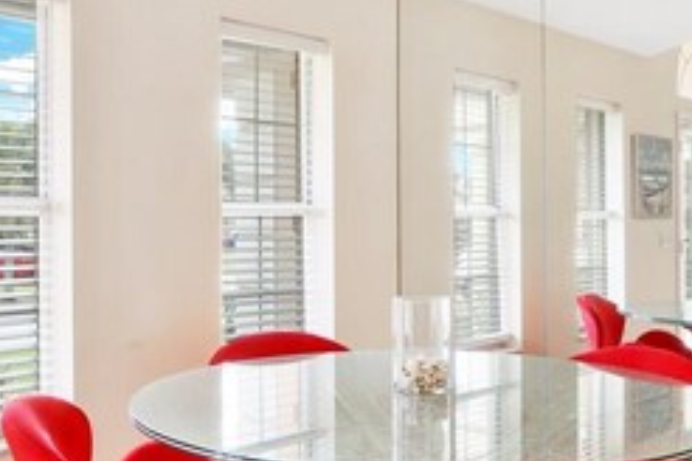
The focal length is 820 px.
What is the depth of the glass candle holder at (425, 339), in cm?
226.6
